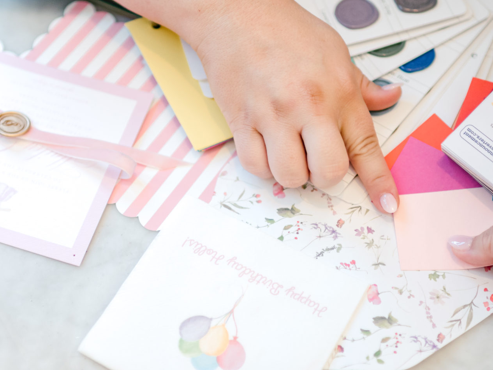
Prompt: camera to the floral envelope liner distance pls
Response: 403 millimetres

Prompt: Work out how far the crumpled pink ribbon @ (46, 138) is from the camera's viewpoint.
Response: 427 millimetres

